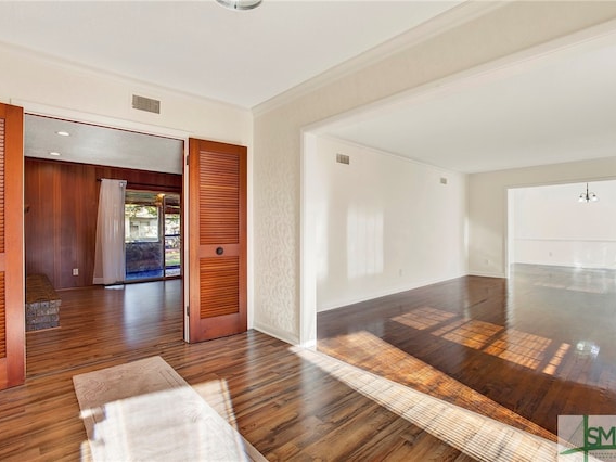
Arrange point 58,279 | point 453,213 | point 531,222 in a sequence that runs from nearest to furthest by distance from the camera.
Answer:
point 58,279 → point 453,213 → point 531,222

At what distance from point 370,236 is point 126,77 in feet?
13.5

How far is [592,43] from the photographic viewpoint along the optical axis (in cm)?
162

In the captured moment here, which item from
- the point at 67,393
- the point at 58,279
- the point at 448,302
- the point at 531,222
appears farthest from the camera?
the point at 531,222

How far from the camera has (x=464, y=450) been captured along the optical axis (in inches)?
70.7

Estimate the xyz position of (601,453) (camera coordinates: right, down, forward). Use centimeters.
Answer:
(165, 125, 174)

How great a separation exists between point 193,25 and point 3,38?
1.55 meters

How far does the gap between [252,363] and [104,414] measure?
1.16 meters

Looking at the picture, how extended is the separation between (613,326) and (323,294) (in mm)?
3774

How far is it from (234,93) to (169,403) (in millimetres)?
3033

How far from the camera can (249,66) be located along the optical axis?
118 inches

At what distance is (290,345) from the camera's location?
137 inches

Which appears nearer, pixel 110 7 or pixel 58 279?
pixel 110 7

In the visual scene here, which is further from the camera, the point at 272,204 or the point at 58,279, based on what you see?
the point at 58,279

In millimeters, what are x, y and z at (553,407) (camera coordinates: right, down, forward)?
(1735, 1242, 2204)

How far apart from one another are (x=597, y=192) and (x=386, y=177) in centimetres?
854

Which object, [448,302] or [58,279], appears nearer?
[448,302]

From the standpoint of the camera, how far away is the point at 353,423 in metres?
2.10

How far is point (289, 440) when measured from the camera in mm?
1938

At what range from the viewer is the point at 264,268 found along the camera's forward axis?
3962 mm

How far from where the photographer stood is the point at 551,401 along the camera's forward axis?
2275 mm

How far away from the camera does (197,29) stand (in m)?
2.45

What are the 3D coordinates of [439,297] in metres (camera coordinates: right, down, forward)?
(2.40, 1.21, 5.77)
